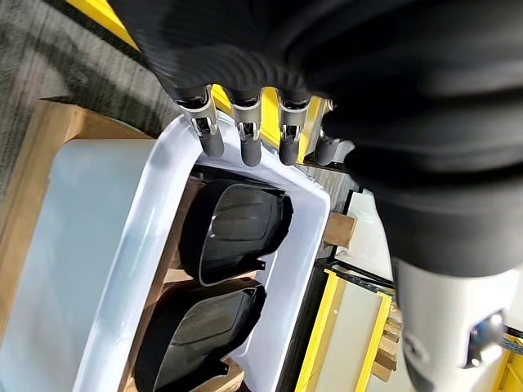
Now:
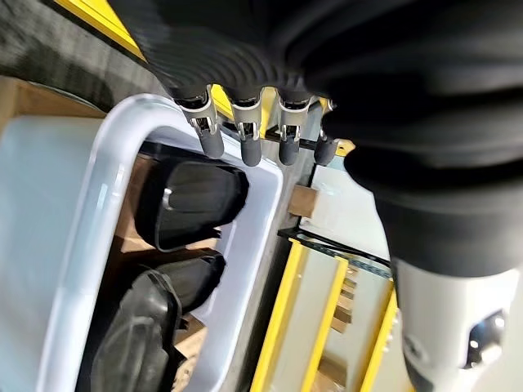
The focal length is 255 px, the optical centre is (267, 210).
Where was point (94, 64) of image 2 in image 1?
[146, 96]
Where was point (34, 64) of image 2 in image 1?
[92, 95]
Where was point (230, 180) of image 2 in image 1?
[274, 205]
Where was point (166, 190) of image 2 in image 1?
[212, 215]
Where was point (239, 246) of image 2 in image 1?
[279, 276]
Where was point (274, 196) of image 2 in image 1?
[320, 224]
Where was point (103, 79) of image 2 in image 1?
[154, 110]
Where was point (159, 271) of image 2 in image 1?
[198, 305]
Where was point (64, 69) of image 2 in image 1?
[119, 101]
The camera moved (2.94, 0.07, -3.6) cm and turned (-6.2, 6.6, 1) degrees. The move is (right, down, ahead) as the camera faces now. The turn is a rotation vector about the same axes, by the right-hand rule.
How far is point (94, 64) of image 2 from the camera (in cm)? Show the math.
Same point in image 1: (146, 96)
Lens distortion: small
Corrected for the turn = (146, 96) rotated by (6.2, -6.6, -1) degrees = (96, 54)
Parallax in y = 54 - 64 = -10 px
Pixels from centre = 54 - 210 = -156 px
Depth = (focal length * move down - pixels from centre * move ahead) / parallax = (255 * 0.07 - (-156) * (-3.6)) / (-10) = (17.85 - 561.6) / (-10) = -543.75 / (-10) = 54.4 cm
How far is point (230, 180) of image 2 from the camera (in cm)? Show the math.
Same point in image 1: (274, 205)
Lens distortion: small
Corrected for the turn = (274, 205) rotated by (6.2, -6.6, -1) degrees = (244, 177)
Parallax in x = 244 - 230 = 14 px
Pixels from centre = 244 - 267 = -23 px
Depth = (focal length * move right - pixels from centre * move ahead) / parallax = (255 * 2.94 - (-23) * (-3.6)) / 14 = (749.7 - 82.8) / 14 = 666.9 / 14 = 47.6 cm
